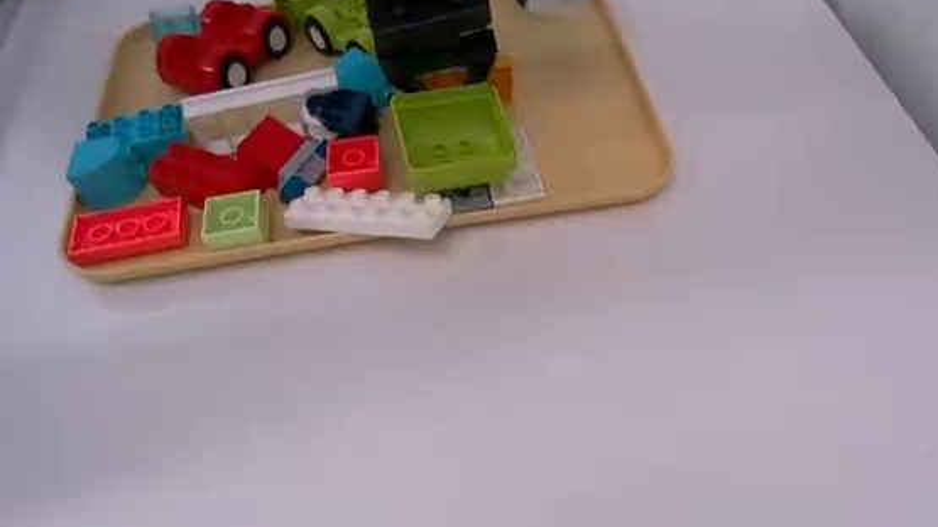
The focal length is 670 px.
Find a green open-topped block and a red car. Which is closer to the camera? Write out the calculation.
Green open-topped block: at (457, 137), depth ≈ 40.8 cm
Red car: at (242, 36), depth ≈ 48.3 cm
Comparison: 40.8 < 48.3
Closer: green open-topped block
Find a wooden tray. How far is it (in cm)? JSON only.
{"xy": [583, 108], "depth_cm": 46.6}
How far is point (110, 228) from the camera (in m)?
0.395
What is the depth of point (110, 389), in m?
0.352
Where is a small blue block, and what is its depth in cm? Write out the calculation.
Pixel: (171, 19)
Edges: (151, 25), (197, 18)
Span in the image = √((197 − 151)² + (25 − 18)²) = 47 px
Real span ≈ 3.7 cm
Depth = focal length × real span / span in the image = 670 × 3.7 / 47 = 52.7 cm
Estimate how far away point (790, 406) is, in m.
0.339
